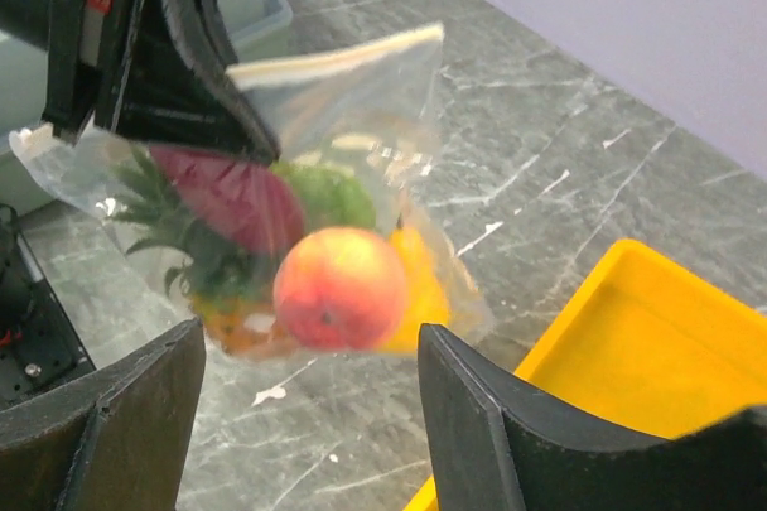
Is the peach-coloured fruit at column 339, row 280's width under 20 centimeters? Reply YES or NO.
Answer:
YES
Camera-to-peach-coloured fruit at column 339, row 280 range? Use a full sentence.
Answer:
From the lens, the peach-coloured fruit at column 339, row 280 is about 28.6 centimeters away.
